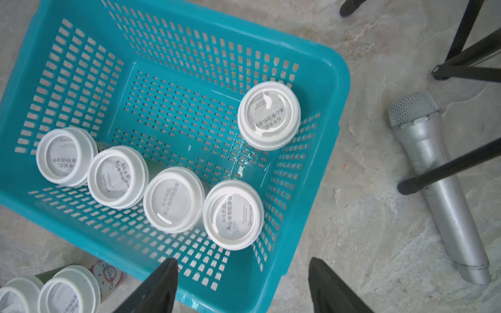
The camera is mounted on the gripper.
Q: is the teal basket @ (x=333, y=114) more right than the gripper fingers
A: Yes
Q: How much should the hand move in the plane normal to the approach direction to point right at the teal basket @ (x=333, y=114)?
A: It's 8.4 cm to the right and 5.4 cm up.
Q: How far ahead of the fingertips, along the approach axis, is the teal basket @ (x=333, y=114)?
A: It's 10.6 cm.
